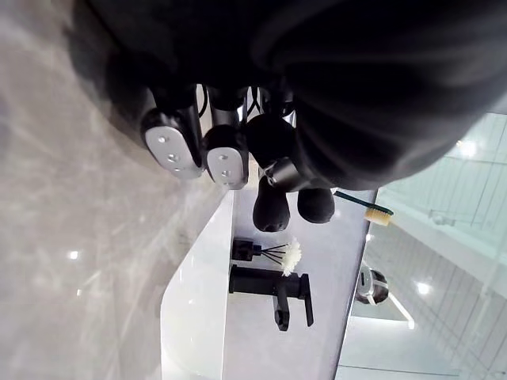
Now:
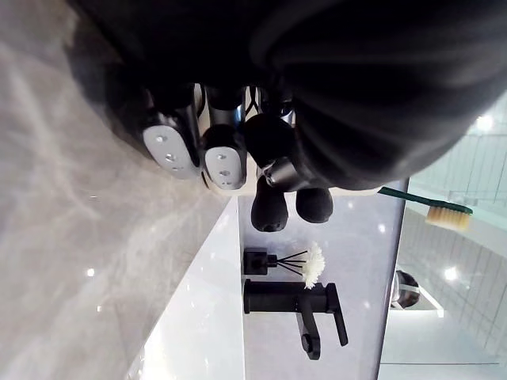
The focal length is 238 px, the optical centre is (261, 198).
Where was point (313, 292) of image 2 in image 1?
[289, 279]
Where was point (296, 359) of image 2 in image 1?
[269, 339]
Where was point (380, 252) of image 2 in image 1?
[349, 252]
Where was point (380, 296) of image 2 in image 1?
[346, 291]
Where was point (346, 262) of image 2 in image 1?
[320, 258]
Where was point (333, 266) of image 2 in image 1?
[309, 259]
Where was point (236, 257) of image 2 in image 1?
[227, 239]
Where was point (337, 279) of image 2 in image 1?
[310, 271]
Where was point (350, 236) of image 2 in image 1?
[325, 235]
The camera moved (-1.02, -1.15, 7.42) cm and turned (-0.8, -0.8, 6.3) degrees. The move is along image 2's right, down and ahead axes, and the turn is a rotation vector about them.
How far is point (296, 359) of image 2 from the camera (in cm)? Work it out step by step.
Match in image 1: (269, 339)
Lens distortion: small
Corrected for the turn = (269, 339) rotated by (0.8, 0.8, -6.3) degrees = (287, 333)
Disparity in y = 333 − 359 = -26 px
Pixels from centre = 333 − 198 = 135 px
Depth = (focal length × move down − pixels from centre × move ahead) ÷ disparity = (238 × (-1.15) − 135 × 7.42) ÷ (-26) = (-273.7 − 1001.7) ÷ (-26) = -1275.4 ÷ (-26) = 49.1 cm
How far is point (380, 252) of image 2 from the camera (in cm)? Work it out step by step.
Match in image 1: (349, 252)
Lens distortion: small
Corrected for the turn = (349, 252) rotated by (0.8, 0.8, -6.3) degrees = (358, 239)
Disparity in x = 358 − 380 = -22 px
Pixels from centre = 358 − 261 = 97 px
Depth = (focal length × move right − pixels from centre × move ahead) ÷ disparity = (238 × (-1.02) − 97 × 7.42) ÷ (-22) = (-242.76 − 719.74) ÷ (-22) = -962.5 ÷ (-22) = 43.8 cm
